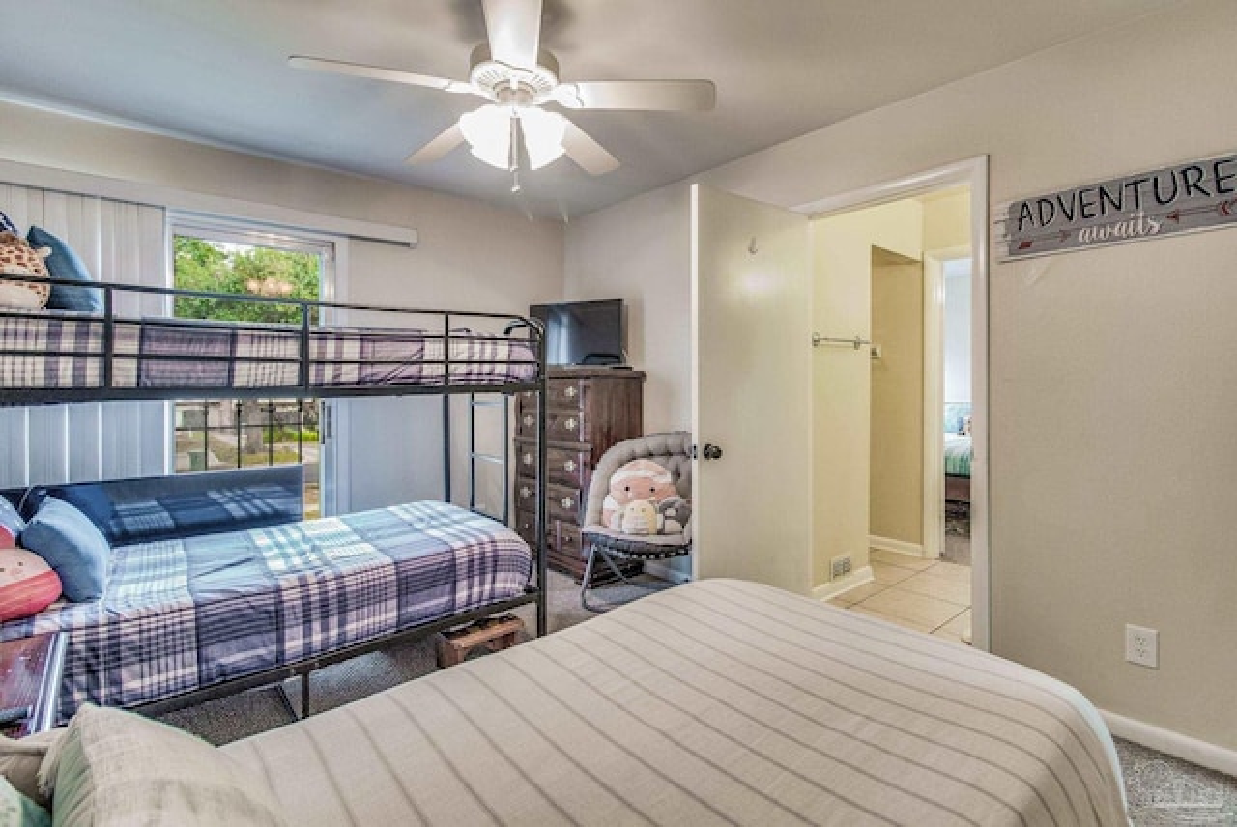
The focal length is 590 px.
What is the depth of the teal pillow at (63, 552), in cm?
175.6
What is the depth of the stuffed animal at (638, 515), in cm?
310.0
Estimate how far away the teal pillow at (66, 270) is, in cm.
181.1
